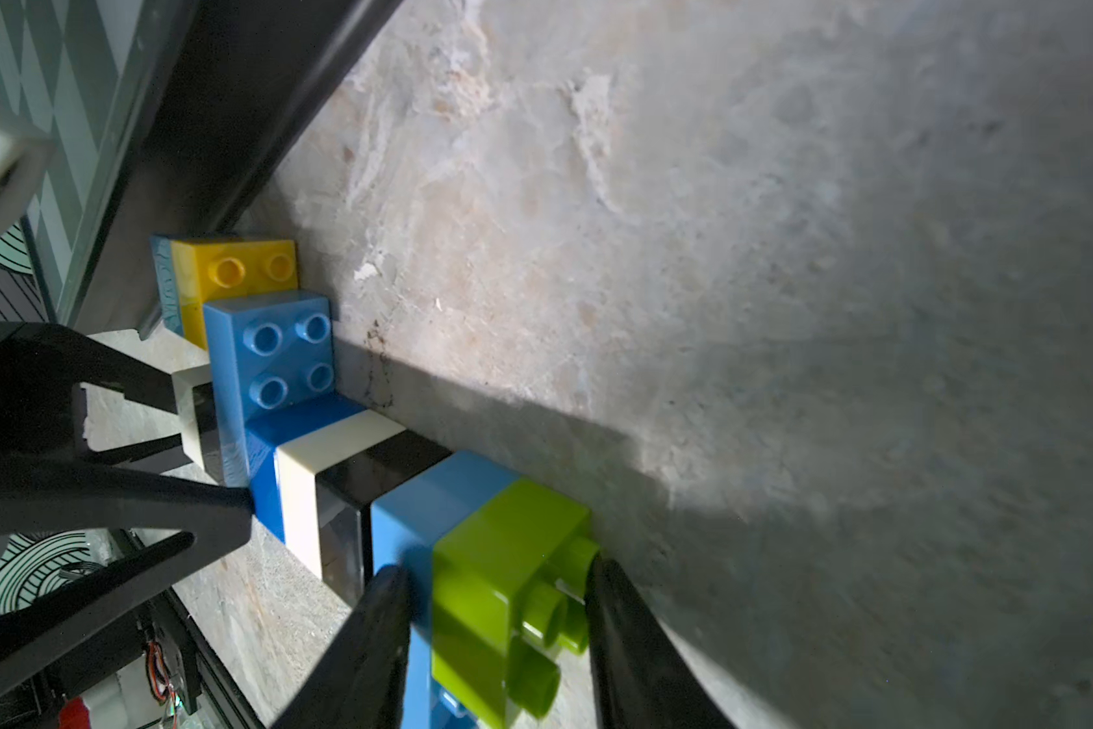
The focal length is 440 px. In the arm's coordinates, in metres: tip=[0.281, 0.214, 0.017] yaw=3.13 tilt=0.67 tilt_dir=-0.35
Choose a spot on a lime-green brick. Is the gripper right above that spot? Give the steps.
Lime-green brick: pixel (483, 597)
Going straight down, the gripper lands at: (492, 584)
Error right in the picture ≈ 0.005 m, ignoring height (the point only appears left of the landing spot because of the viewpoint)
Error up in the picture ≈ 0.006 m, ignoring height (the point only appears below the landing spot because of the viewpoint)
Picture right, in the arm's axes = (cos(yaw), sin(yaw)) = (cos(3.13), sin(3.13)) = (-1.000, 0.012)
Picture up, in the arm's axes = (-sin(yaw), cos(yaw)) = (-0.012, -1.000)
Move = error right × picture right + error up × picture up = 0.005 × (-1.000, 0.012) + 0.006 × (-0.012, -1.000) = (-0.005, -0.006) m
Target = tip + move = (0.281, 0.214) + (-0.005, -0.006) = (0.276, 0.208) m
Length of the move = √((-0.005)² + (-0.006)²) = 0.008 m
Lined up (within 0.02 m)? 0.008 < 0.02, so yes
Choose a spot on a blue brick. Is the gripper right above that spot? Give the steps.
Blue brick: pixel (162, 282)
Going straight down, the gripper lands at: (492, 584)
Error right in the picture ≈ -0.143 m
Error up in the picture ≈ 0.049 m
Picture right, in the arm's axes = (cos(yaw), sin(yaw)) = (cos(3.13), sin(3.13)) = (-1.000, 0.012)
Picture up, in the arm's axes = (-sin(yaw), cos(yaw)) = (-0.012, -1.000)
Move = error right × picture right + error up × picture up = -0.143 × (-1.000, 0.012) + 0.049 × (-0.012, -1.000) = (0.142, -0.051) m
Target = tip + move = (0.281, 0.214) + (0.142, -0.051) = (0.423, 0.163) m
Length of the move = √(0.142² + (-0.051)²) = 0.151 m
Lined up (within 0.02 m)? 0.151 ≥ 0.02, so no
